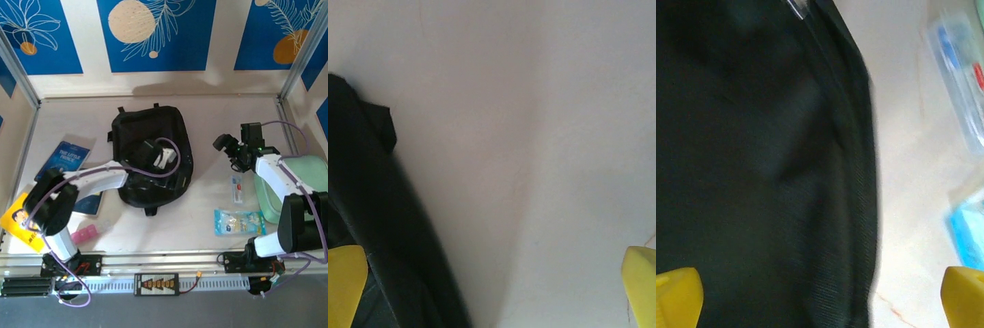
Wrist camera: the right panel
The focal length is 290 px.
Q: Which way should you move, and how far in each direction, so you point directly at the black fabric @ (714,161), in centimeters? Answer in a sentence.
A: 5.7 cm to the left and 1.1 cm up should do it.
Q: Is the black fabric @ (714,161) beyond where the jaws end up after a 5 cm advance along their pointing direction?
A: Yep.
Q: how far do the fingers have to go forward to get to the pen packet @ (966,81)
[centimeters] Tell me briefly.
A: Roughly 20.1 cm.
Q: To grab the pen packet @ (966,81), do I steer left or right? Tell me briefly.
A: From what I can see, right.
